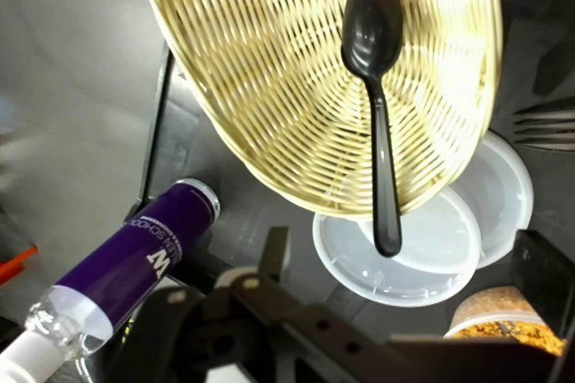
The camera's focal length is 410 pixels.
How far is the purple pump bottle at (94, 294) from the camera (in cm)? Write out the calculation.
Actual size ≈ 4.7 cm
Edges: (73, 269), (122, 326)
Size in pixels = √((122 − 73)² + (326 − 269)²) = 75 px
Depth = focal length × actual size / size in pixels = 410 × 4.7 / 75 = 25.7 cm
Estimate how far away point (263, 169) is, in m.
0.25
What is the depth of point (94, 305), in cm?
24.2
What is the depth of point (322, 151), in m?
0.26
